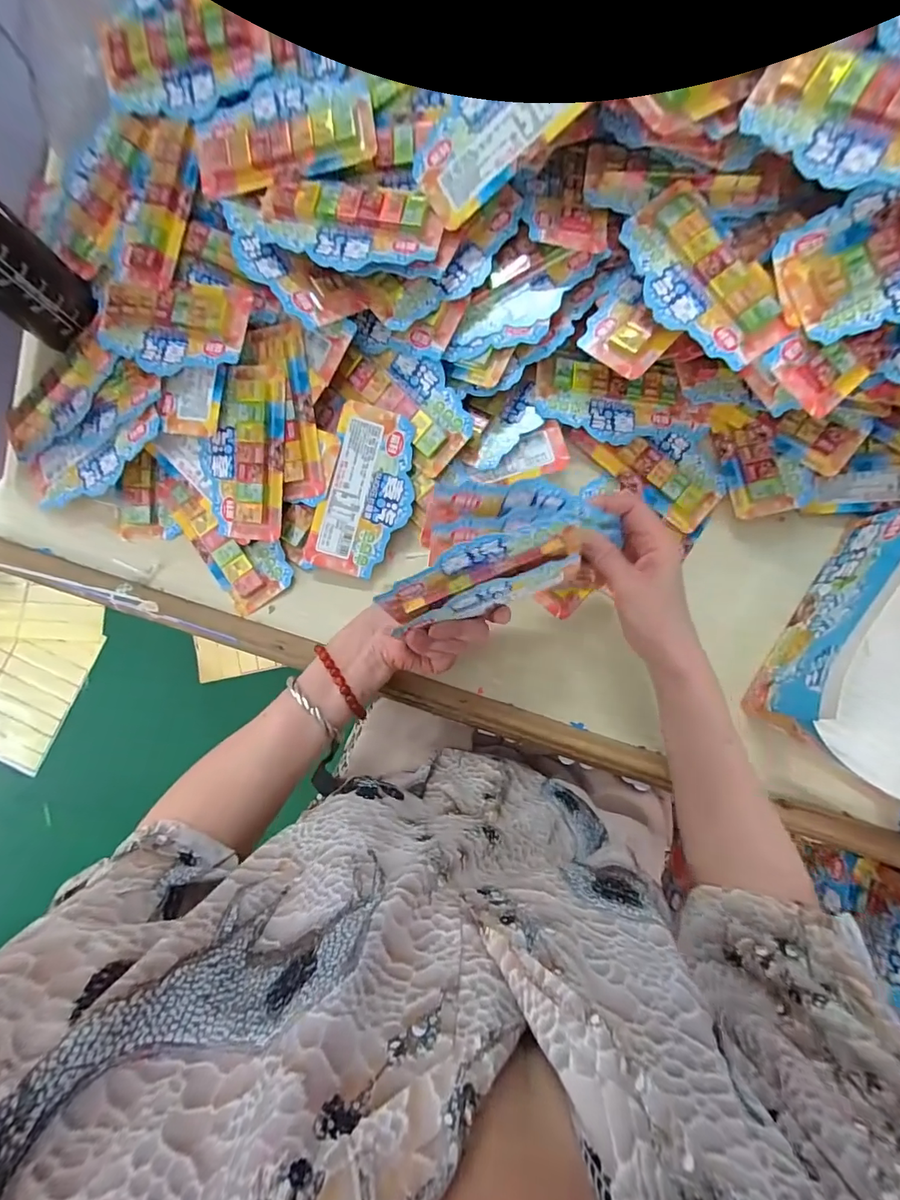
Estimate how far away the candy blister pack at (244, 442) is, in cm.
41.5
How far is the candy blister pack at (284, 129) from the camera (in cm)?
38.1
